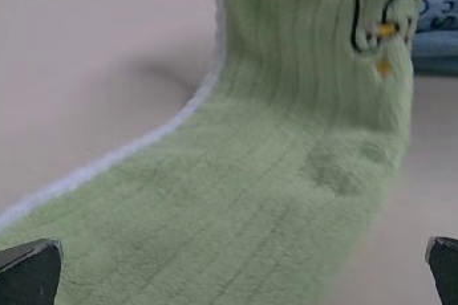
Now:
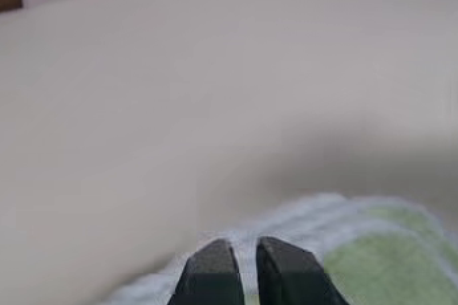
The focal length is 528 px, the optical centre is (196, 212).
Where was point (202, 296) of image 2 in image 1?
on the gripper
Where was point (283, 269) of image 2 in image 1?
on the gripper
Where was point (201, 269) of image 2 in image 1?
on the gripper
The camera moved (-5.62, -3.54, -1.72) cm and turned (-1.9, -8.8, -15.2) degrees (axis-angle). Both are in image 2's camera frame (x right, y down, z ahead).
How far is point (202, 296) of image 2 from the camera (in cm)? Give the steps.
In image 1: it moves with the camera, so can't triangulate
Depth by eye ≈ 7.6 cm
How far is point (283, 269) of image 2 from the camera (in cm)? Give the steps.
In image 1: it moves with the camera, so can't triangulate
Depth by eye ≈ 8.0 cm
